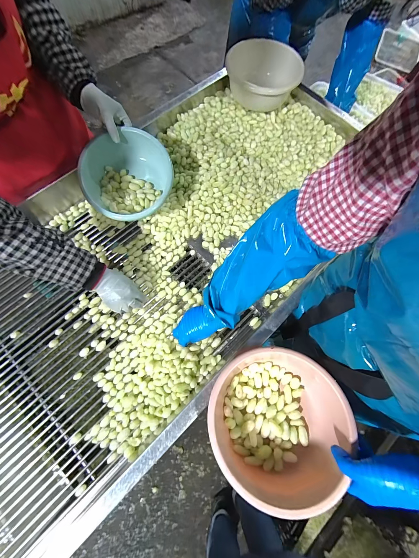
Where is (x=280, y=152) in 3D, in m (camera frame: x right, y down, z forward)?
(0.238, -0.426, 0.723)

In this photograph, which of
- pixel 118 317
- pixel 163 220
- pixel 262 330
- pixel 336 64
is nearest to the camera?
pixel 262 330

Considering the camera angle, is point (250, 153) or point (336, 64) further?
point (336, 64)

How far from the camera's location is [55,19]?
45.6 cm

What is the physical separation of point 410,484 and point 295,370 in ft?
0.694

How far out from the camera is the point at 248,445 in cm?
40.9

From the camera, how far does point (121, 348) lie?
0.553m

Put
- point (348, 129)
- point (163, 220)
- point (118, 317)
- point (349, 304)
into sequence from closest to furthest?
1. point (349, 304)
2. point (118, 317)
3. point (163, 220)
4. point (348, 129)

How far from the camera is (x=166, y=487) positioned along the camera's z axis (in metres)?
0.995

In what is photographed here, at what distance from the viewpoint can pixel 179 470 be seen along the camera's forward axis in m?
1.022

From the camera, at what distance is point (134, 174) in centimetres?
69.2

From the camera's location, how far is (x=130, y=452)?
48.5 cm

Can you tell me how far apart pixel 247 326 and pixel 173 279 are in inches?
9.78

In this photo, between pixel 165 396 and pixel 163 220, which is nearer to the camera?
pixel 165 396

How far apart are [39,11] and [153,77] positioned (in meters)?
2.119

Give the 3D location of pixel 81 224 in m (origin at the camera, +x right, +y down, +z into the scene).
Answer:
(-0.396, -0.169, 0.665)

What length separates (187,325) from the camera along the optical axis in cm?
50.3

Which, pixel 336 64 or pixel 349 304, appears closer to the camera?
pixel 349 304

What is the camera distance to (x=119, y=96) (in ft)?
6.697

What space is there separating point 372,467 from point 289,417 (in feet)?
0.504

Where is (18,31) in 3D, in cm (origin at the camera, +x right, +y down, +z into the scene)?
(-32.5, -42.0, 36.4)

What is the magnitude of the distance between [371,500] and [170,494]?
1055mm

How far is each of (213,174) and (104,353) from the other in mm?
606
